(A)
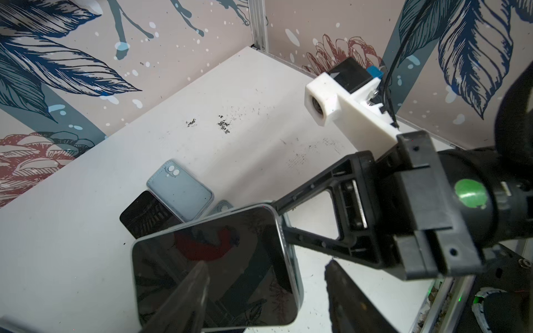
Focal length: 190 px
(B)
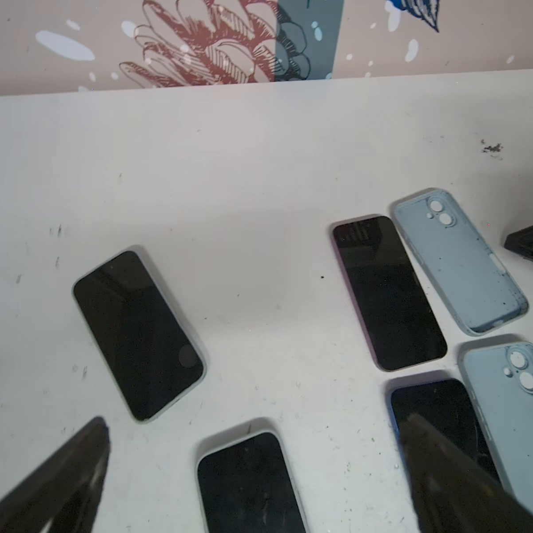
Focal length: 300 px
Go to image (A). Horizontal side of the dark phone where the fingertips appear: right
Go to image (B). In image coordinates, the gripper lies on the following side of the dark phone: right.
